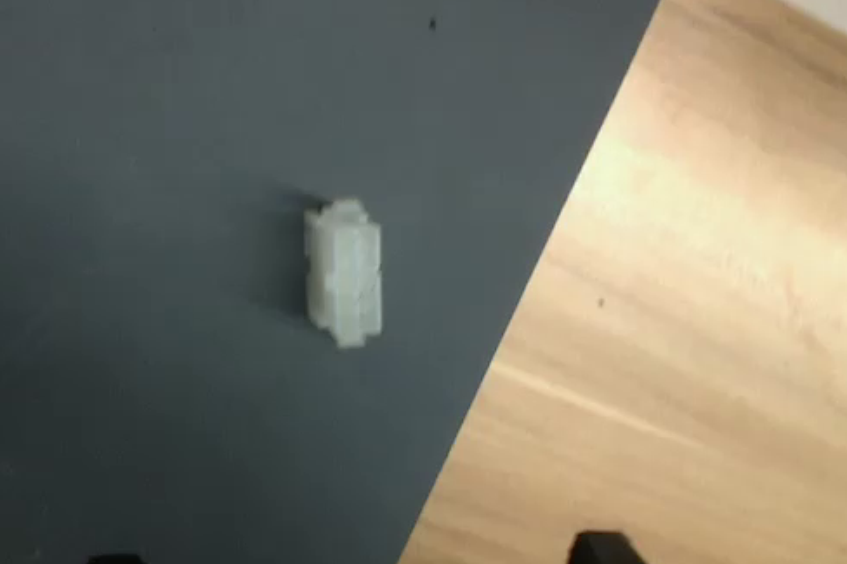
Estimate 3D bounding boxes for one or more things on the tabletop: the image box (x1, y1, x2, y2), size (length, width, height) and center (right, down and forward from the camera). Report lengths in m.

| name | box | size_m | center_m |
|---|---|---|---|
| white plastic connector | [305, 200, 382, 347] | [0.029, 0.012, 0.023] | [-0.019, -0.003, 0.230] |

